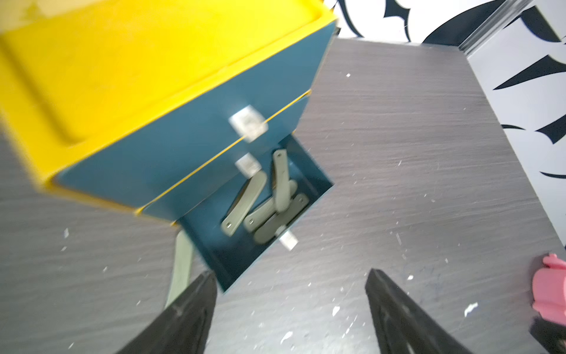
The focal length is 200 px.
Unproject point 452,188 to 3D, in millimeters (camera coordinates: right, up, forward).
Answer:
(336, -34, 405)

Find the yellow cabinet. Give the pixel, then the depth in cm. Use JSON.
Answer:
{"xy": [122, 76], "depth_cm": 9.6}

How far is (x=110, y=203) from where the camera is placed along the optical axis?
0.121m

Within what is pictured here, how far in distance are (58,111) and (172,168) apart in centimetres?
5.9

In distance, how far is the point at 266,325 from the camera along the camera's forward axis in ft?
0.857

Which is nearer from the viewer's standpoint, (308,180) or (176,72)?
(176,72)

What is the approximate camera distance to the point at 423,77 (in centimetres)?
51.0

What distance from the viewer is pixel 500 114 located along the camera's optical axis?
539 mm

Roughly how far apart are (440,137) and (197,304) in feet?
1.780

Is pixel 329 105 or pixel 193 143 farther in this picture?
pixel 329 105

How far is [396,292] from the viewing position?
7.6 centimetres

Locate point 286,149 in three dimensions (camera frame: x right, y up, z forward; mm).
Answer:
(-3, 32, 321)

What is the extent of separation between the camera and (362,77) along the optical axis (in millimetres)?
460

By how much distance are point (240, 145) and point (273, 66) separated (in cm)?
8.1

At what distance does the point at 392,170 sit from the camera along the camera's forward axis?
0.388 meters

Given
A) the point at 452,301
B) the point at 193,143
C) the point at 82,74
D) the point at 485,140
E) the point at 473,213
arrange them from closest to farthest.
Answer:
the point at 82,74 < the point at 193,143 < the point at 452,301 < the point at 473,213 < the point at 485,140

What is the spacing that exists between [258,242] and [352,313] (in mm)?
167

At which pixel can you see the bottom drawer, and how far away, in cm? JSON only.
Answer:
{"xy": [233, 263], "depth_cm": 27.5}

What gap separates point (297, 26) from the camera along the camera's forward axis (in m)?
0.133
